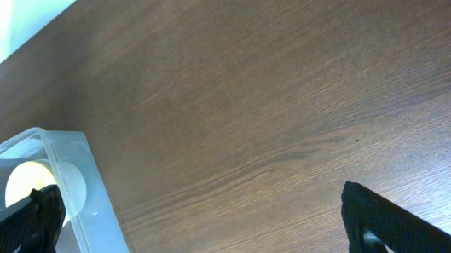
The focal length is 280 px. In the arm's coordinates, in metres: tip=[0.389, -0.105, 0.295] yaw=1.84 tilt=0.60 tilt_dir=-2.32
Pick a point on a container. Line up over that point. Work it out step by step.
Container: pixel (91, 234)
Going straight down, the gripper lands at: (271, 140)
Offset right in the picture: about -0.250 m
Offset up in the picture: about -0.142 m
Picture right, in the arm's axes = (cos(yaw), sin(yaw)) = (cos(1.84), sin(1.84)) = (-0.266, 0.964)
Picture up, in the arm's axes = (-sin(yaw), cos(yaw)) = (-0.964, -0.266)
Move = offset right * picture right + offset up * picture up = -0.250 * (-0.266, 0.964) + (-0.142) * (-0.964, -0.266) = (0.203, -0.203) m
New position = tip + move = (0.389, -0.105) + (0.203, -0.203) = (0.592, -0.308) m
Length of the move = sqrt(0.203^2 + (-0.203)^2) = 0.287 m
Lined up to begin with (within 0.02 m)? 0.287 >= 0.02, so no
